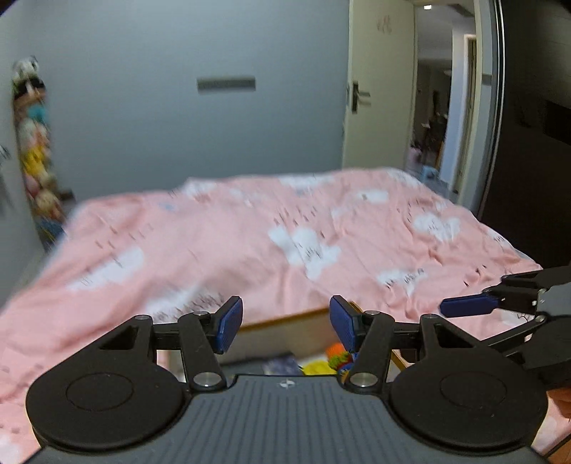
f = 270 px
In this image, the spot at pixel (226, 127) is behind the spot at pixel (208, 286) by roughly 123.8 centimetres.
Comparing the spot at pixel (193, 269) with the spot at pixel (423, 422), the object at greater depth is the spot at pixel (193, 269).
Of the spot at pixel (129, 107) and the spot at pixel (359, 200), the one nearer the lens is the spot at pixel (359, 200).
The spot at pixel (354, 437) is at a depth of 4.2 centimetres.
